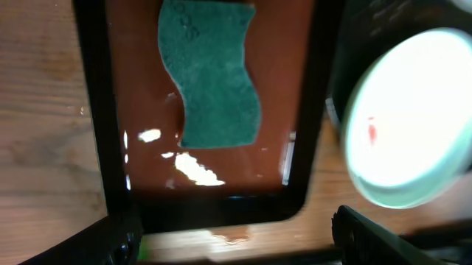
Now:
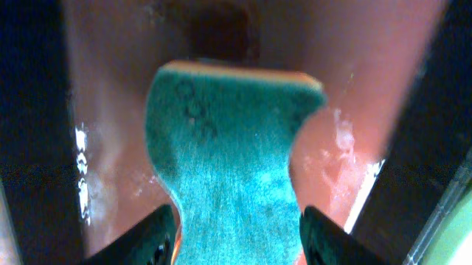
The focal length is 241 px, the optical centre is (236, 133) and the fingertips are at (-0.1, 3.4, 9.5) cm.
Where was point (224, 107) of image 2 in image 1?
[201, 17]
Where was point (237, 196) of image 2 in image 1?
[216, 77]
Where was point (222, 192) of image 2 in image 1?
[206, 75]
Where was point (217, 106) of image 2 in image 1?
[197, 16]
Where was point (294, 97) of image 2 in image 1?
[238, 10]
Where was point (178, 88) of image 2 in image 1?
[176, 7]
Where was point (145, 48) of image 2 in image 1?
out of view
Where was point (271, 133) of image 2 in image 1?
[226, 32]
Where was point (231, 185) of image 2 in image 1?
[211, 69]
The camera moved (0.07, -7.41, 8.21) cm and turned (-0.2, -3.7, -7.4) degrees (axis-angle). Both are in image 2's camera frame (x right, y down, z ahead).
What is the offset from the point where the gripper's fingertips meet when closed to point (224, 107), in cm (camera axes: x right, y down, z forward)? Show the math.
Same point in image 1: (201, 17)
Lens distortion: small
Without the rotation = (201, 17) rotated by (0.2, 3.7, 7.4) degrees = (232, 14)
Shift in y = 14 - 107 = -93 px
Pixels from centre = 14 - 133 = -119 px
Depth = (focal length · move down - pixels from centre · move ahead) / shift = (241 · (-7.41) - (-119) · 8.21) / (-93) = (-1785.81 - (-976.99)) / (-93) = -808.82 / (-93) = 8.7 cm
Right of the camera = (x - centre x) · depth / focal length = (224 - 236) · 8.7 / 241 = -0.4 cm
Down from the camera = (y - centre y) · depth / focal length = (107 - 133) · 8.7 / 241 = -0.9 cm
From the fingertips = (right, down, depth) - fingertips = (-0.4, -0.9, 8.7) - (-0.1, 3.4, 9.5) = (-0.3, -4.3, -0.8) cm
Between the fingers? no
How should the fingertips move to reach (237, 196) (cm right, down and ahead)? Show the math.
Same point in image 1: (216, 77)
Lens distortion: small
Without the rotation = (216, 77) rotated by (0.2, 3.7, 7.4) degrees = (239, 75)
Shift in y = 75 - 196 = -121 px
Pixels from centre = 75 - 133 = -58 px
Depth = (focal length · move down - pixels from centre · move ahead) / shift = (241 · (-7.41) - (-58) · 8.21) / (-121) = (-1785.81 - (-476.18)) / (-121) = -1309.63 / (-121) = 10.8 cm
Right of the camera = (x - centre x) · depth / focal length = (237 - 236) · 10.8 / 241 = 0.0 cm
Down from the camera = (y - centre y) · depth / focal length = (196 - 133) · 10.8 / 241 = 2.8 cm
From the fingertips = (right, down, depth) - fingertips = (0.0, 2.8, 10.8) - (-0.1, 3.4, 9.5) = (0.1, -0.6, 1.3) cm
Between the fingers? maybe
